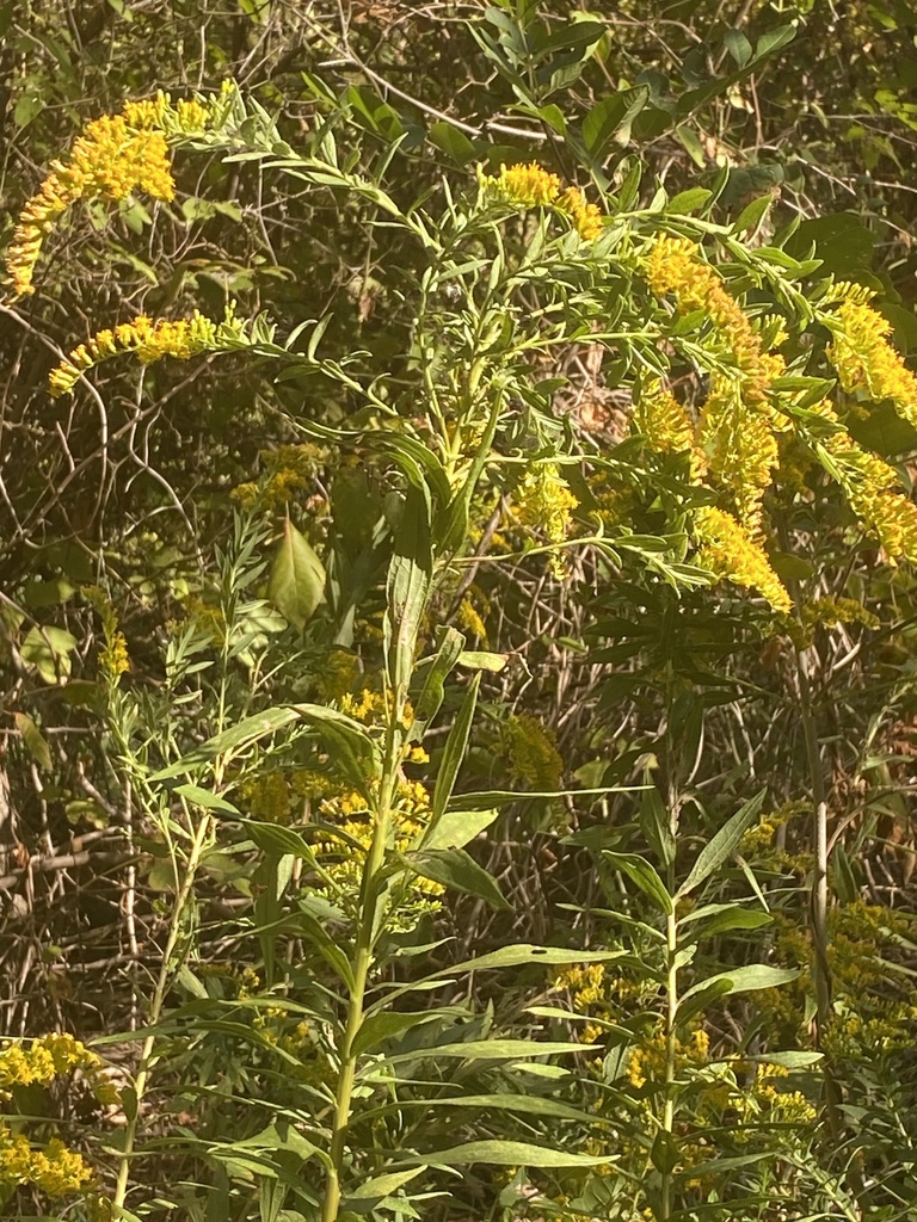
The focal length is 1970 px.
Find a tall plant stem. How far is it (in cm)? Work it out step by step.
Location: (158, 1006)
Endpoints: (117, 1208), (205, 815)
Size in the image = √((205 - 117)² + (1208 - 815)²) = 403 px
Real size ≈ 19.4 cm
Distance from the camera = focal length × real size / size in the image = 1970 × 19.4 / 403 = 94.8 cm
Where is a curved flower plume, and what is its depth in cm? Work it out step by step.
Location: (148, 344)
Endpoints: (53, 370), (241, 321)
Size in the image = √((241 - 53)² + (370 - 321)²) = 194 px
Real size ≈ 8.8 cm
Distance from the camera = focal length × real size / size in the image = 1970 × 8.8 / 194 = 89.4 cm
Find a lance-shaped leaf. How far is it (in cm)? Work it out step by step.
Location: (296, 578)
Endpoints: (289, 518), (299, 627)
Size in the image = √((299 - 289)² + (627 - 518)²) = 109 px
Real size ≈ 6.3 cm
Distance from the camera = focal length × real size / size in the image = 1970 × 6.3 / 109 = 113.9 cm
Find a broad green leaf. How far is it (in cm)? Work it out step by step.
Location: (407, 590)
Endpoints: (398, 709), (417, 489)
Size in the image = √((417 - 398)² + (709 - 489)²) = 221 px
Real size ≈ 9.2 cm
Distance from the camera = focal length × real size / size in the image = 1970 × 9.2 / 221 = 82.0 cm
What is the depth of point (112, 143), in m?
0.858
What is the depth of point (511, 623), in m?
1.349
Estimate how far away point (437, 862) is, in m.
0.775
